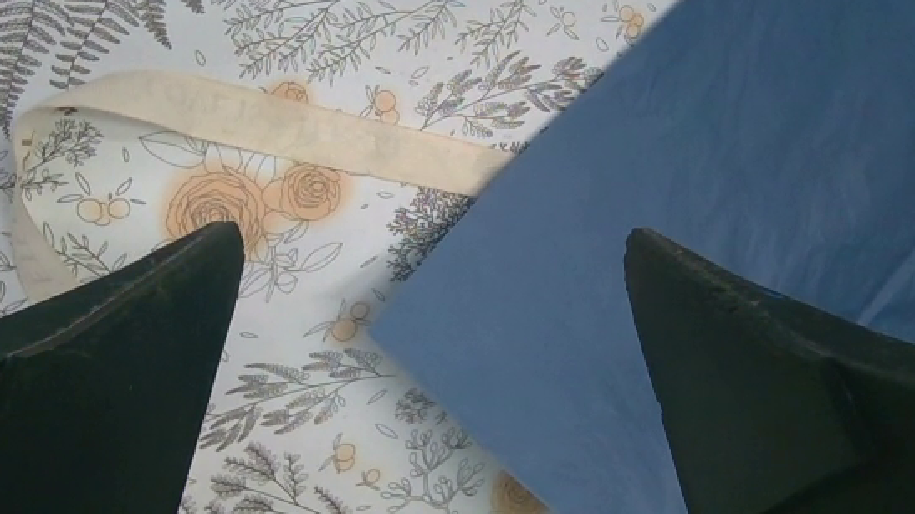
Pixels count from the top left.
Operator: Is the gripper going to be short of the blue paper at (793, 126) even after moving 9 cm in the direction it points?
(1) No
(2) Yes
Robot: (2) Yes
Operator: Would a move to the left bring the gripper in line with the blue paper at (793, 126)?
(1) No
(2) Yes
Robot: (1) No
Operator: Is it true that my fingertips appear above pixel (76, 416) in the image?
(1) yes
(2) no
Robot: (1) yes
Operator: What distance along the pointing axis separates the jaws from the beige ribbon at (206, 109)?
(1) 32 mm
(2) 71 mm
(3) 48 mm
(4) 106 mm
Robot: (4) 106 mm
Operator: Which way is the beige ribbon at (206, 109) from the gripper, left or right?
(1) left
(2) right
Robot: (1) left
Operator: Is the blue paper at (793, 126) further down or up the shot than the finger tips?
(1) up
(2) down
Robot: (1) up
